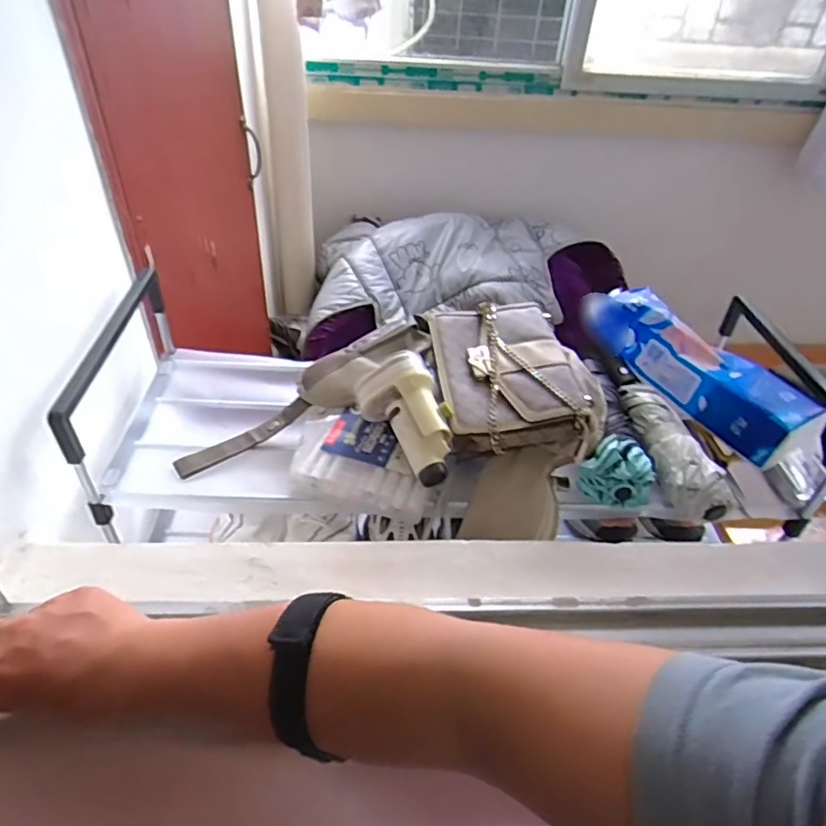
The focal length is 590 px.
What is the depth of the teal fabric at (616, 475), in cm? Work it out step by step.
Edges: (577, 472), (655, 473)
Physical span ≈ 9.1 cm
Apparent span = √((655 − 577)² + (473 − 472)²) = 78 px
Distance from the camera = focal length × physical span / apparent span = 590 × 9.1 / 78 = 68.8 cm
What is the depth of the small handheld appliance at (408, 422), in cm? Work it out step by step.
Edges: (362, 378), (446, 475)
Physical span ≈ 14.8 cm
Apparent span = √((446 − 362)² + (475 − 378)²) = 128 px
Distance from the camera = focal length × physical span / apparent span = 590 × 14.8 / 128 = 68.2 cm
